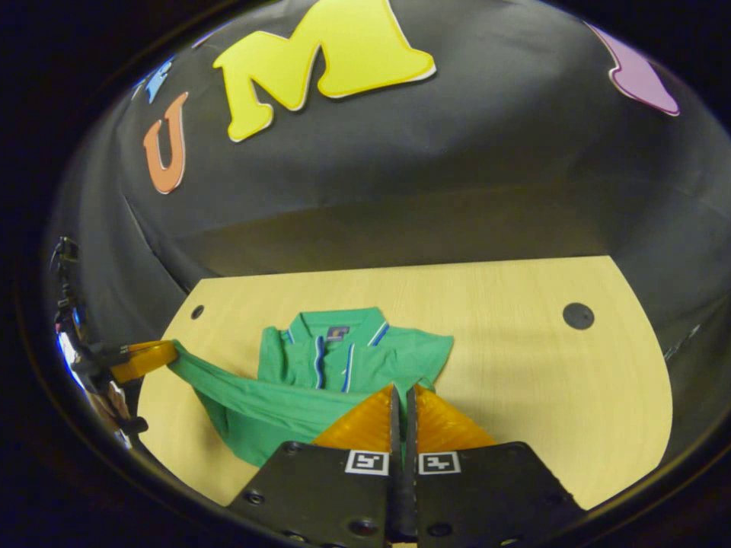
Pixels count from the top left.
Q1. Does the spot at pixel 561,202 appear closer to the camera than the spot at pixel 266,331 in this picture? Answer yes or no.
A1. Yes.

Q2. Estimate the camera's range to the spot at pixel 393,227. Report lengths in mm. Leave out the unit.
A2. 368

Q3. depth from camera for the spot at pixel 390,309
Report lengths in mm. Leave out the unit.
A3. 384

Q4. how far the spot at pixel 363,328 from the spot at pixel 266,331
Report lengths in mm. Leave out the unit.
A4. 177

